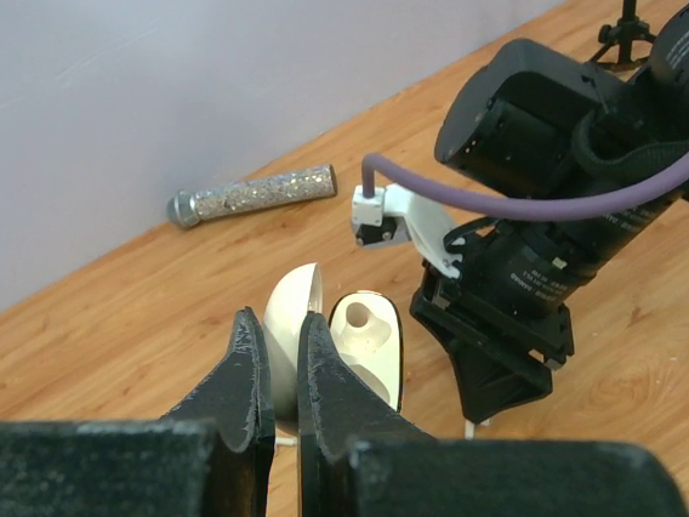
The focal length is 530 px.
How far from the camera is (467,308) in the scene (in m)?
0.321

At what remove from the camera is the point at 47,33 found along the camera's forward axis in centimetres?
55.3

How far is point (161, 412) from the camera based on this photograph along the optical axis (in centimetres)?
49.2

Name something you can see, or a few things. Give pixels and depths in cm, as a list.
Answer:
- open charging case [366, 345]: 15.9 cm

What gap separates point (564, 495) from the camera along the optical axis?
34 mm

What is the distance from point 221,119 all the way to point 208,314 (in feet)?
0.936

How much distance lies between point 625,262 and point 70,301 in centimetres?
63.3

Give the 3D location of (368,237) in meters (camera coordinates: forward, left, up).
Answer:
(0.332, -0.014, 0.013)

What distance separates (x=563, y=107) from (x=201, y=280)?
1.537 ft

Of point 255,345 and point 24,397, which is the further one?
point 24,397

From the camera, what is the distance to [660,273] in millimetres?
472

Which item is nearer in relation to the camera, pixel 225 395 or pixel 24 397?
pixel 225 395

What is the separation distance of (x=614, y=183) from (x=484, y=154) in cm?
6.1

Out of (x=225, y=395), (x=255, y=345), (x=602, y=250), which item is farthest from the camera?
(x=602, y=250)

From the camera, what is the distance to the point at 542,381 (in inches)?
13.23

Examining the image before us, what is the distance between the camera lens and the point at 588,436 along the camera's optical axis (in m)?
0.388

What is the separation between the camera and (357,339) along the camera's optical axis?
0.160 m

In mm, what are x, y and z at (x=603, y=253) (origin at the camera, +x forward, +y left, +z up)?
(297, -139, 3)
